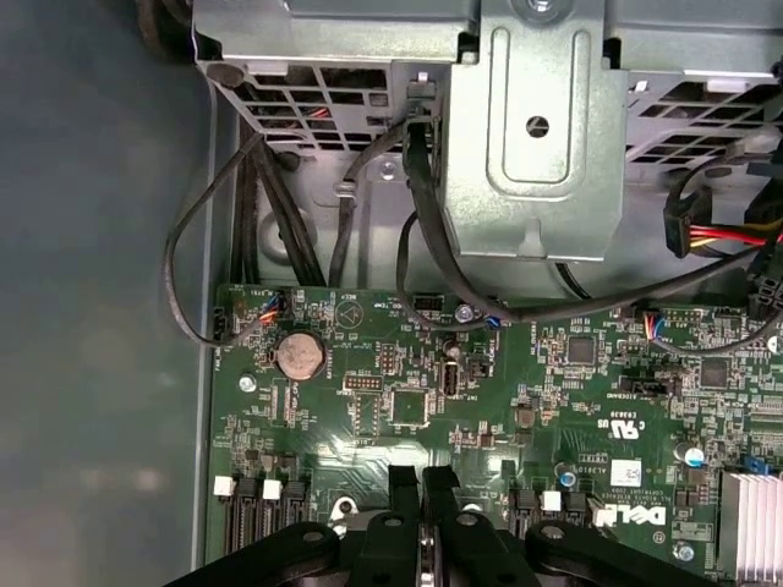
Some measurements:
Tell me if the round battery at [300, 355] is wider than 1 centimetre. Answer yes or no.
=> yes
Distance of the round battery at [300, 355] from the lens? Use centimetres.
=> 20.8 centimetres
